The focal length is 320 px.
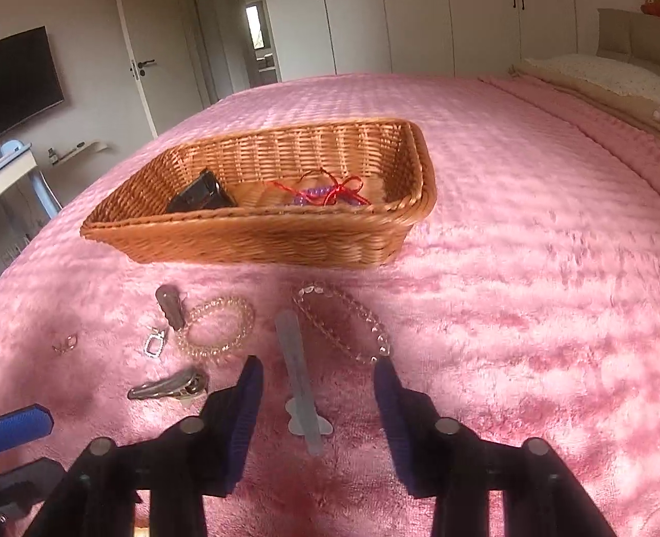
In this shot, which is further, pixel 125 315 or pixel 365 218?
pixel 125 315

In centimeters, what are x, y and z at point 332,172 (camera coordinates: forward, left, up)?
(32.1, -0.3, 10.1)

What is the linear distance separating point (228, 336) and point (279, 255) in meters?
0.068

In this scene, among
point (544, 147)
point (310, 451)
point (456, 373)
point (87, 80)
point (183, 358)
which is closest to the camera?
point (310, 451)

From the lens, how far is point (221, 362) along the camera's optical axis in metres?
0.167

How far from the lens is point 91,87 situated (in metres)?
1.304

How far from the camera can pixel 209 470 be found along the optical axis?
0.060m

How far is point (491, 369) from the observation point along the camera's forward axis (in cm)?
14.4

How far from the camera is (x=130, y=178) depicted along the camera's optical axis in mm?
279

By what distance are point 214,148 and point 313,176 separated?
126 millimetres

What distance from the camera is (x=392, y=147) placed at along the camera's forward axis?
29.4 centimetres

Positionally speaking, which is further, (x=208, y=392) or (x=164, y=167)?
(x=164, y=167)

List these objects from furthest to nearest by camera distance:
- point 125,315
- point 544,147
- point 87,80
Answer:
point 87,80
point 544,147
point 125,315

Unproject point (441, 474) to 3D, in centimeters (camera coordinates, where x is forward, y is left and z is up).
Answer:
(6.2, -2.8, -5.0)

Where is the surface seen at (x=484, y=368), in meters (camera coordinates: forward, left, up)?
(0.146, -0.081, -0.051)

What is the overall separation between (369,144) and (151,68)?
2384 mm

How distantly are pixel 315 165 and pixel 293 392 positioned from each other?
243mm

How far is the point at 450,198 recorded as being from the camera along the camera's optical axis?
0.909 ft

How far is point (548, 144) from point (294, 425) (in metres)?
0.551

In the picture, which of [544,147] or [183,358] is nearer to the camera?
[183,358]

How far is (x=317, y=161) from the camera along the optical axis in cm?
32.0

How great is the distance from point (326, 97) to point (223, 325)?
0.742 metres

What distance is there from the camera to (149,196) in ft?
0.971
